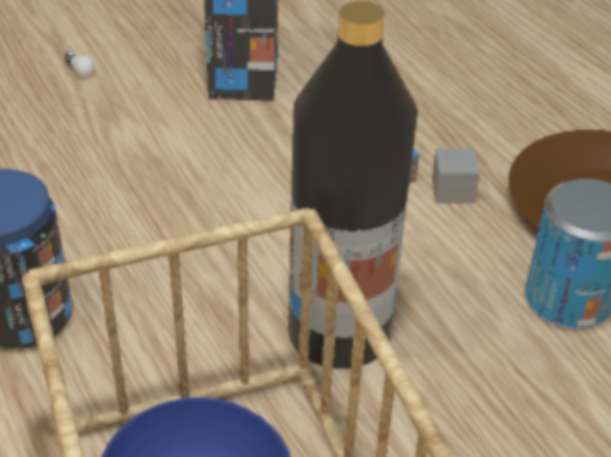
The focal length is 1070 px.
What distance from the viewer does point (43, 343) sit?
0.664 metres

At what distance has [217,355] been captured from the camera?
2.957 feet

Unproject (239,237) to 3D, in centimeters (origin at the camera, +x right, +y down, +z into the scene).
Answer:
(-4.6, 0.7, 75.1)

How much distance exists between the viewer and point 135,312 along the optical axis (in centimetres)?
93.5

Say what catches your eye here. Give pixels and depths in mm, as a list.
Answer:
- jar (2, 249): 818 mm
- can (581, 253): 875 mm

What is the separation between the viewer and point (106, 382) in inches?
34.45

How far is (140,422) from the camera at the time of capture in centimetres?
80.7

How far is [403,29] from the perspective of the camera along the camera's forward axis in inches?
50.54

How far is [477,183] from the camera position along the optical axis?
1037mm

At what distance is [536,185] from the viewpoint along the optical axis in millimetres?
1063
